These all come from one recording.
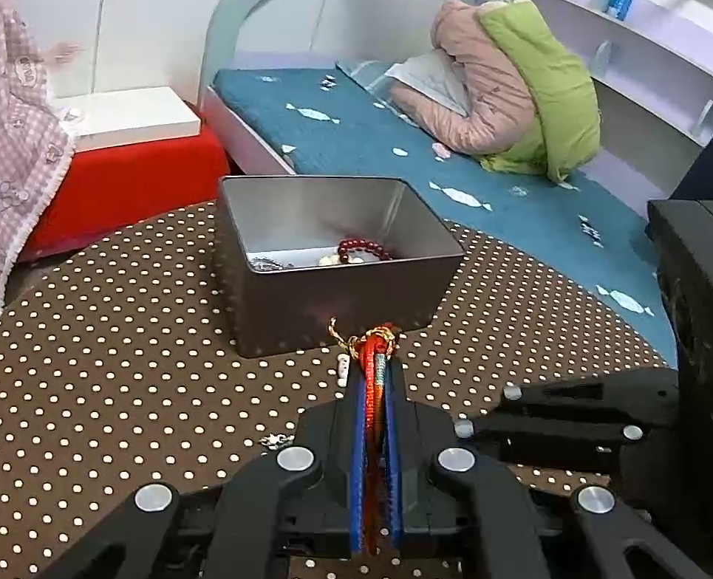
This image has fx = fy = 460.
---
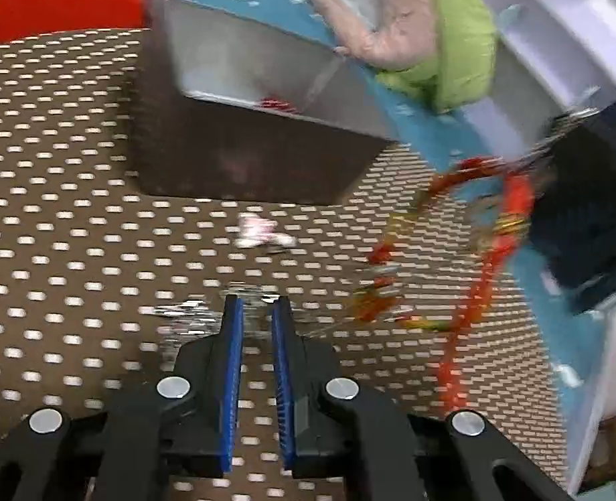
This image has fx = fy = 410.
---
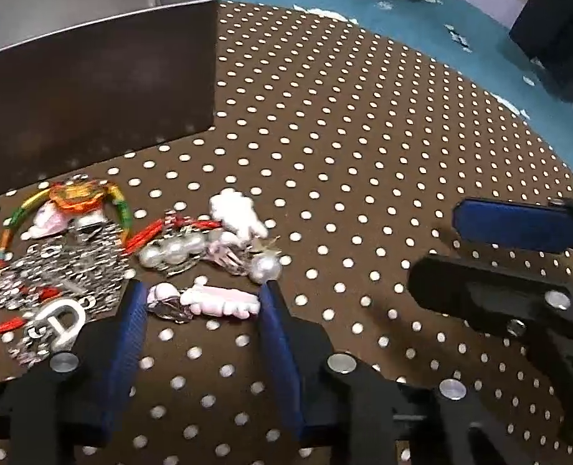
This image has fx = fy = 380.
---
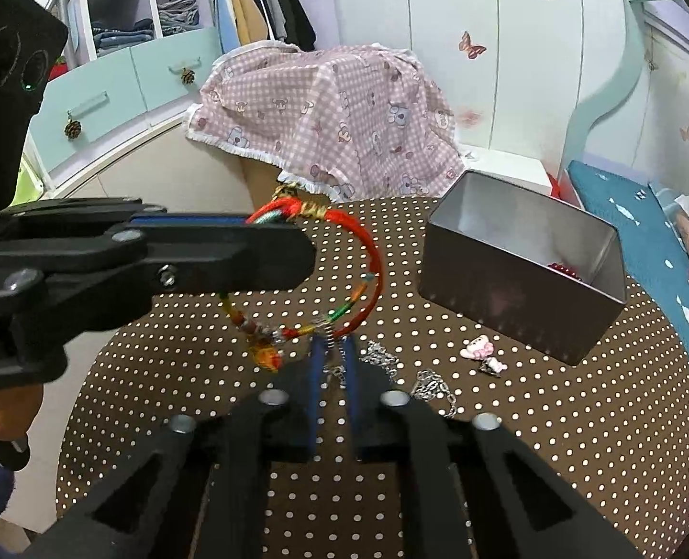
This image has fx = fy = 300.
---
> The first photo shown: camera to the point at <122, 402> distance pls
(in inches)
The depth is 8.5in.
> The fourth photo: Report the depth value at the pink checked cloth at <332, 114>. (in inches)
Maybe 25.5in.
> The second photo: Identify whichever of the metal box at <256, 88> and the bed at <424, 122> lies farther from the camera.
I'd go with the bed.
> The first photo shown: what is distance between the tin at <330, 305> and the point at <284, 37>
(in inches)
Somewhere around 58.6in.
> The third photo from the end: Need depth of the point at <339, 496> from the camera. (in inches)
6.9in from the camera.
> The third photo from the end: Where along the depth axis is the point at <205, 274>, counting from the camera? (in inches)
I'd estimate 7.8in.
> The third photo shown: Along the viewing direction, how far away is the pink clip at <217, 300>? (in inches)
Roughly 4.9in from the viewpoint.
